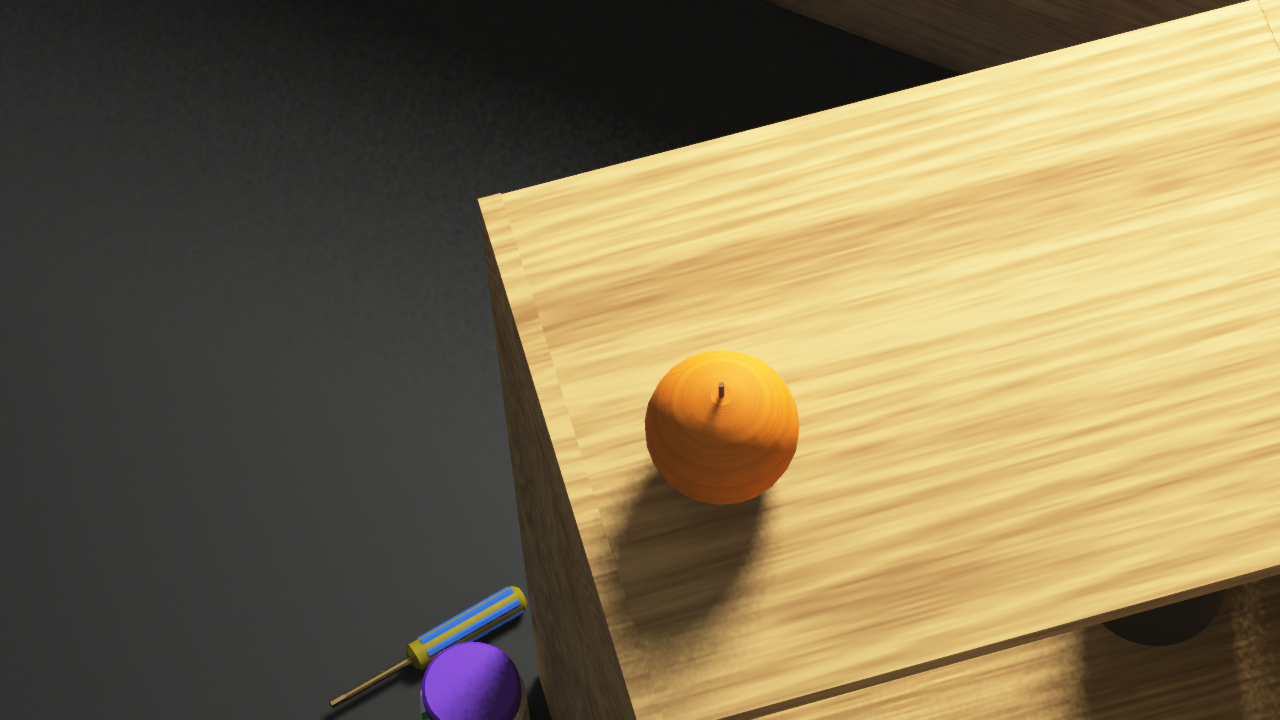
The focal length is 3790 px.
Q1. Distance to the screwdriver at 451,635 exceeds distance to pixel 1227,595 by how much (meters)?
A1. 0.30 metres.

Q2. Distance to pixel 741,64 exceeds distance to pixel 784,214 by how much (meters)?
A2. 0.71 metres.

Q3. Report the depth value at pixel 478,634. (Unit: meters)
A3. 2.27 metres.

